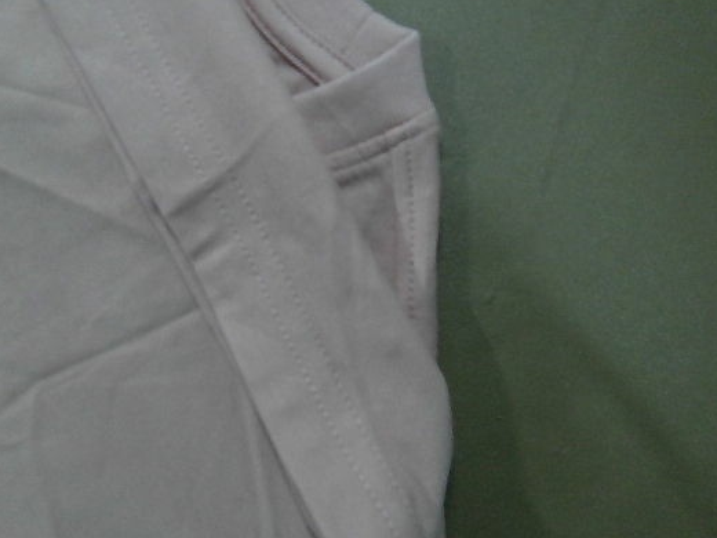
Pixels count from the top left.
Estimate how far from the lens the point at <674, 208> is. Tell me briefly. 6.5 in from the camera.
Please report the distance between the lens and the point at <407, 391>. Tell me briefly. 6.3 in, roughly.
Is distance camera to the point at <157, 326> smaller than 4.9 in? No
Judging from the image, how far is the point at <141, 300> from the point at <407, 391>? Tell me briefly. It comes to 2.8 in.
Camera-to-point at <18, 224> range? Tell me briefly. 6.4 in or so.
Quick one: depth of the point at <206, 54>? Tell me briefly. It's roughly 6.4 in from the lens.
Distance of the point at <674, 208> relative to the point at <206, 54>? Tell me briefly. 5.0 in
